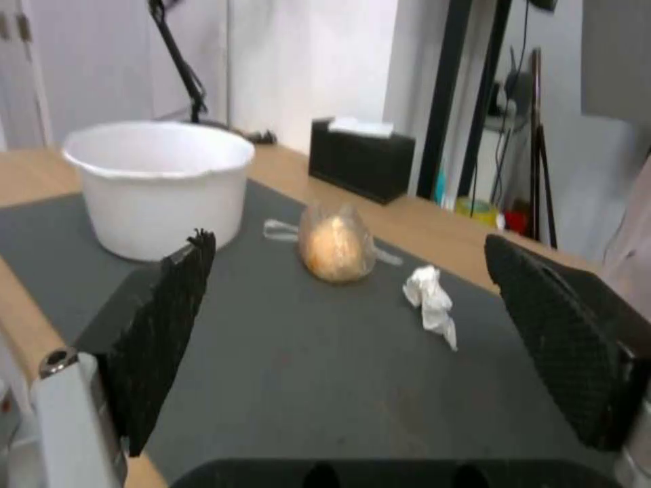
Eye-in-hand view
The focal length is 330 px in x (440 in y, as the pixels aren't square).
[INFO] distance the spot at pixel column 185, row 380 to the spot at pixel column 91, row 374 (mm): 237
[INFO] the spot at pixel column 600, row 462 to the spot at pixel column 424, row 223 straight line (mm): 397
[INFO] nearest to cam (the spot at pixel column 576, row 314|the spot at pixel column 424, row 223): spot at pixel column 576, row 314
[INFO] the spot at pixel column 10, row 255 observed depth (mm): 372
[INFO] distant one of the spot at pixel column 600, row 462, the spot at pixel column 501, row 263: spot at pixel column 600, row 462
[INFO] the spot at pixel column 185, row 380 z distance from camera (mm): 281
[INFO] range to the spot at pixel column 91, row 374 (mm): 66
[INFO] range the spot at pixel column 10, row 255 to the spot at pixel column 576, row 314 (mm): 513
